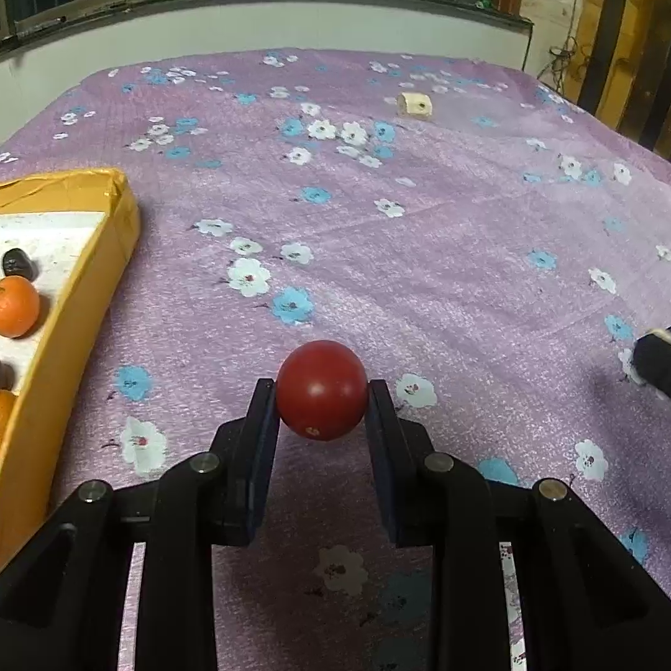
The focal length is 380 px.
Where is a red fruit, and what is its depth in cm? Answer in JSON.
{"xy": [324, 379], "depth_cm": 9.8}
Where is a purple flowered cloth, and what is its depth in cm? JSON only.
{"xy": [492, 250], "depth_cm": 21.9}
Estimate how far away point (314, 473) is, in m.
0.130
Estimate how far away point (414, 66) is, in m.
0.500
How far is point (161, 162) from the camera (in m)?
0.282
